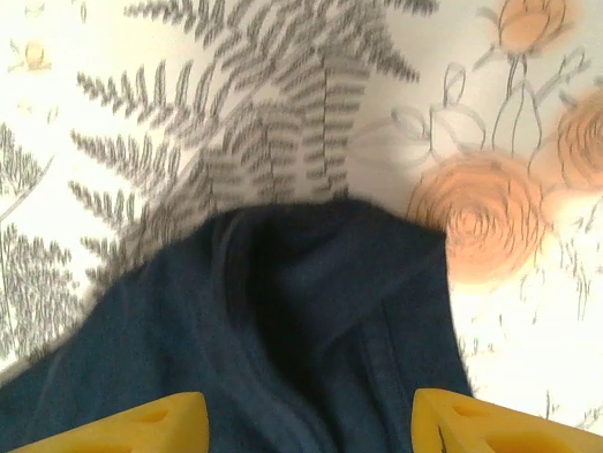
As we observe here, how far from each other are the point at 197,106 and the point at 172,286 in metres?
0.061

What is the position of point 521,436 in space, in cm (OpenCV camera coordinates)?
(3.5, 3.3, 7.0)

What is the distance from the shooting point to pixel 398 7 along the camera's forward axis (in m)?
0.129

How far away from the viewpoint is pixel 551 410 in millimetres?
135

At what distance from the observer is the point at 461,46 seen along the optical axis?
127 mm

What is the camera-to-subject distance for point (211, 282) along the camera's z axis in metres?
0.143

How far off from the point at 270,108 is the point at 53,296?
0.367 feet

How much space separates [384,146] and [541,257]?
0.184 ft

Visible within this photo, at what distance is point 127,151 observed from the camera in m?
0.157

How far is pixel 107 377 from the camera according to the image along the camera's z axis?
0.540 ft

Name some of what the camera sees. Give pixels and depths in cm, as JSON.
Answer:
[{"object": "dark navy garment", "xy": [279, 346], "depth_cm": 14.3}]

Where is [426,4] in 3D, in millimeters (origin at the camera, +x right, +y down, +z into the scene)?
(35, -63, 128)

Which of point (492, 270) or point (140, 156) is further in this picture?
point (140, 156)

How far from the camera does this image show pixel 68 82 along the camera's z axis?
0.519ft

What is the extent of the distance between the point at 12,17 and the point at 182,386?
14.3 centimetres

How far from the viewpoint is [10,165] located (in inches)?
6.65

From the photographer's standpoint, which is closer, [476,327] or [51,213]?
[476,327]
